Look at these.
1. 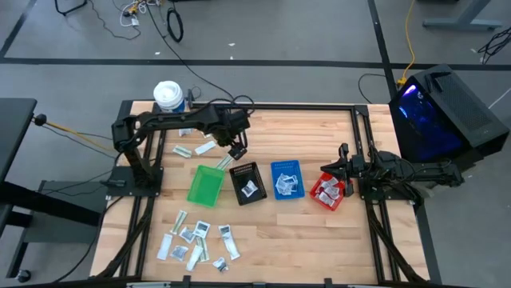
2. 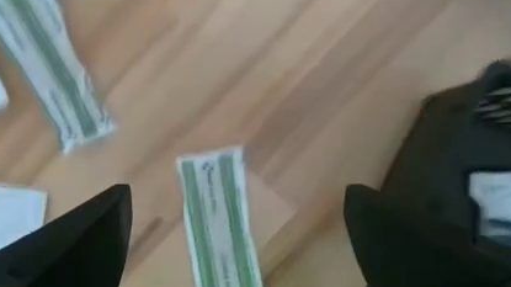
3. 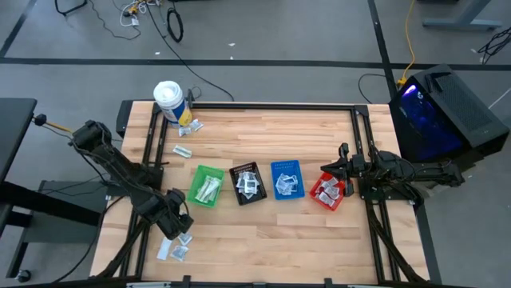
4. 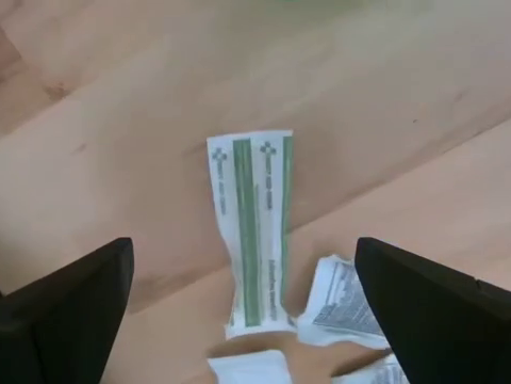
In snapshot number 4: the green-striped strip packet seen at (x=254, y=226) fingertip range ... 38 mm
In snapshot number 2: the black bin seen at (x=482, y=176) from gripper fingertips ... 163 mm
